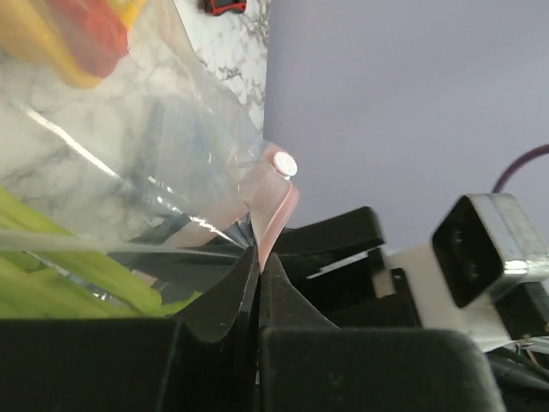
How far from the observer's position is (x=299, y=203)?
0.912m

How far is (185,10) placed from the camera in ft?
1.531

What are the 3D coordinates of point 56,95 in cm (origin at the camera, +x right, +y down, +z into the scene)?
(-17.9, -9.0, 29.9)

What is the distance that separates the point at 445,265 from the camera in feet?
0.606

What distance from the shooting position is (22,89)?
0.890ft

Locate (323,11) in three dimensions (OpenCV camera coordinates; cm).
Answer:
(10.3, -41.0, 77.5)

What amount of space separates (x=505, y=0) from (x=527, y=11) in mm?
44

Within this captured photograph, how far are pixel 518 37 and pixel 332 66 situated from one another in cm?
35.1

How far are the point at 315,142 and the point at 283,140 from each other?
7.6 cm

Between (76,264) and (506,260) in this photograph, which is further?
(76,264)

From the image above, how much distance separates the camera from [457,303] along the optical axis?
175 millimetres

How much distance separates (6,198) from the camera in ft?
0.586

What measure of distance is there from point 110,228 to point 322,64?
1.978 ft

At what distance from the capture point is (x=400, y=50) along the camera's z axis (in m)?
0.759

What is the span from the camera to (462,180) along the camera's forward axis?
773 millimetres

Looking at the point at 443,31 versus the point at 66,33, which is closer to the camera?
the point at 66,33

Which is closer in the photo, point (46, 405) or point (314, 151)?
point (46, 405)
